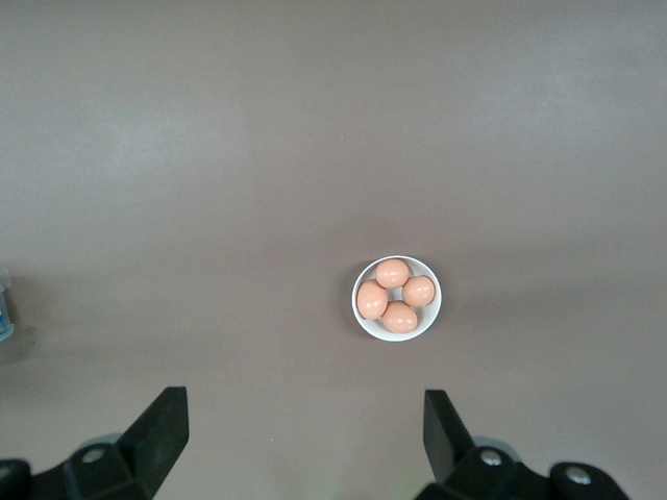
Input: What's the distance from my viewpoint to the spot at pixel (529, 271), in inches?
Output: approx. 22.8 in
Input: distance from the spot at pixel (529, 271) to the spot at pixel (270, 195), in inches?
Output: approx. 15.2 in
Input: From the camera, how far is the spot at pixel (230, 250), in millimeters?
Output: approx. 575 mm
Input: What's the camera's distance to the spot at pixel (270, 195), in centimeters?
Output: approx. 56.1 cm
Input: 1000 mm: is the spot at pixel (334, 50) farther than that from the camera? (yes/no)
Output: no
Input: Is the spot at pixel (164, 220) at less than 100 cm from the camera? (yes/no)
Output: yes
